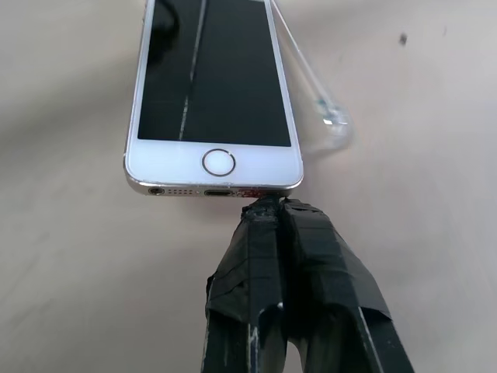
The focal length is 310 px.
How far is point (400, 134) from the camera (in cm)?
14.0
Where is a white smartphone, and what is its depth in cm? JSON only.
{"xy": [213, 132], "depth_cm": 10.2}
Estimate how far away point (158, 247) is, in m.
0.110
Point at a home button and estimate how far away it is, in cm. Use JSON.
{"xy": [218, 161], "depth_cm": 9.9}
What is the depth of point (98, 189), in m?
0.121
